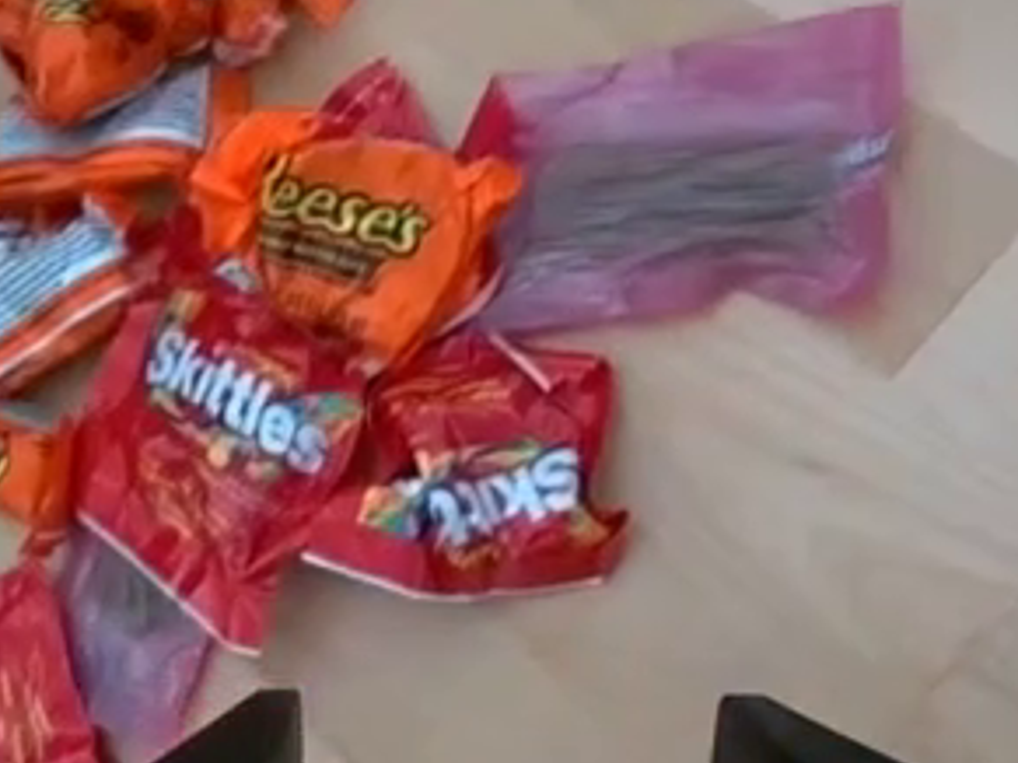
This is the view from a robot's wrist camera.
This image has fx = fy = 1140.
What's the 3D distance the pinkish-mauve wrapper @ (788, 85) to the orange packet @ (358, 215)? 3.7 in
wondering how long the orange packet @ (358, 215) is 2.8 in
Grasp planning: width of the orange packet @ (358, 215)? 1.7 in
